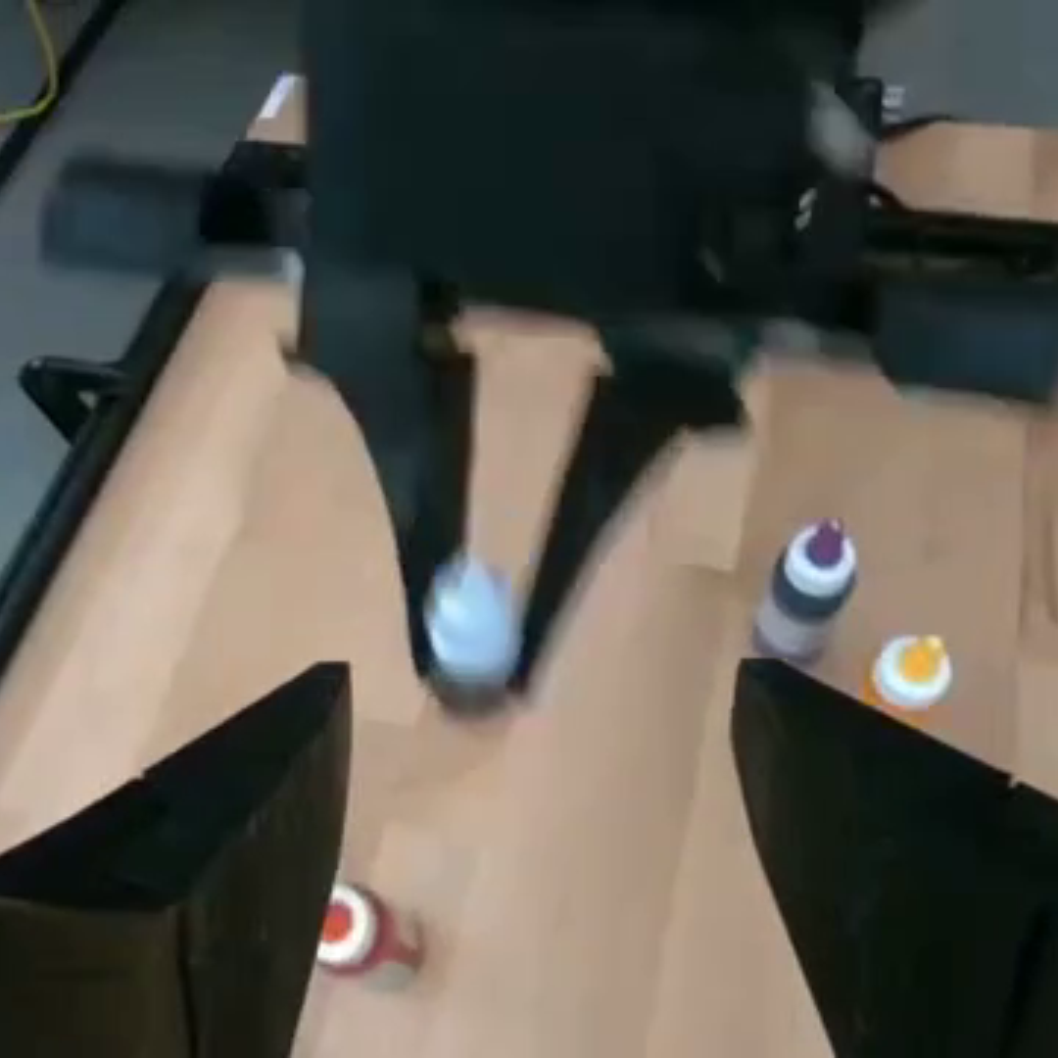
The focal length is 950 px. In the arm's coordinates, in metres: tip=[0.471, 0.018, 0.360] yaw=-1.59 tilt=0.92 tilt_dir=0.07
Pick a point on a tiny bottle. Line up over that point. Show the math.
Tiny bottle: at (912, 674)
Spot straight below the gripper: (595, 1024)
Error right in the picture ≈ 0.132 m
Error up in the picture ≈ 0.109 m
Picture right, in the arm's axes = (cos(yaw), sin(yaw)) = (cos(-1.59), sin(-1.59)) = (-0.019, -1.000)
Picture up, in the arm's axes = (-sin(yaw), cos(yaw)) = (1.000, -0.019)
Move = error right × picture right + error up × picture up = 0.132 × (-0.019, -1.000) + 0.109 × (1.000, -0.019) = (0.106, -0.134) m
Goal = tip + move = (0.471, 0.018) + (0.106, -0.134) = (0.577, -0.116) m
Distance to move = √(0.106² + (-0.134)²) = 0.171 m
Lined up to begin with (within 0.02 m)? 0.171 ≥ 0.02, so no
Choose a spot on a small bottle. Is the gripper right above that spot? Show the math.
Small bottle: at (815, 574)
Spot straight below the gripper: (595, 1024)
Error right in the picture ≈ 0.105 m
Error up in the picture ≈ 0.158 m
Picture right, in the arm's axes = (cos(yaw), sin(yaw)) = (cos(-1.59), sin(-1.59)) = (-0.019, -1.000)
Picture up, in the arm's axes = (-sin(yaw), cos(yaw)) = (1.000, -0.019)
Move = error right × picture right + error up × picture up = 0.105 × (-0.019, -1.000) + 0.158 × (1.000, -0.019) = (0.156, -0.108) m
Goal = tip + move = (0.471, 0.018) + (0.156, -0.108) = (0.627, -0.090) m
Distance to move = √(0.156² + (-0.108)²) = 0.190 m
Lined up (within 0.02 m)? 0.190 ≥ 0.02, so no
